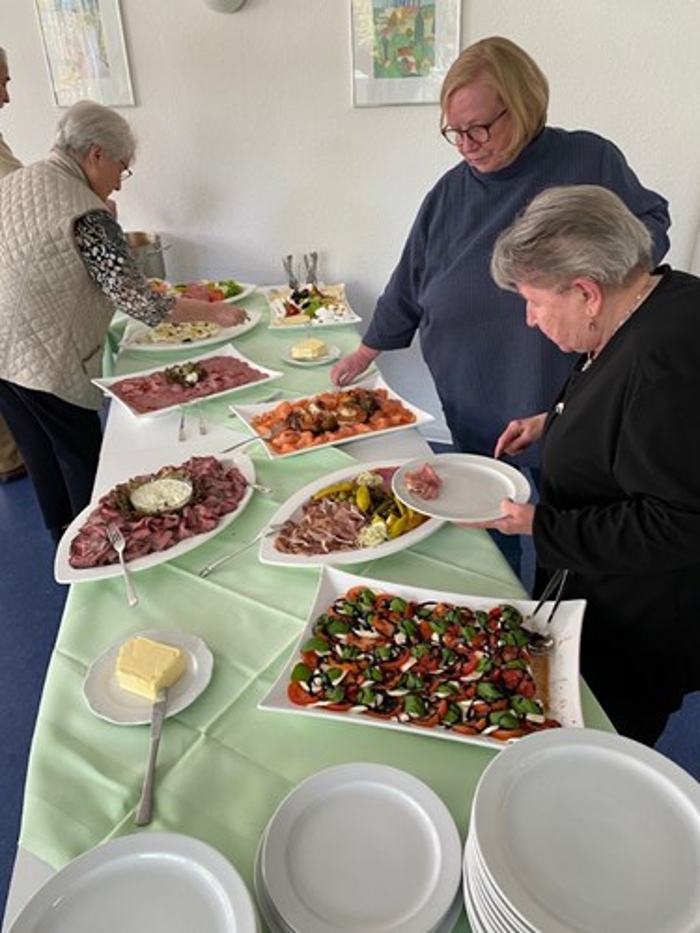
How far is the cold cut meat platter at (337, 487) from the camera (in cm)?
129.8
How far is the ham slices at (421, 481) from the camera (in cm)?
136.4
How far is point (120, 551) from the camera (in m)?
1.23
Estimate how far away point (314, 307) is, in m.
2.58
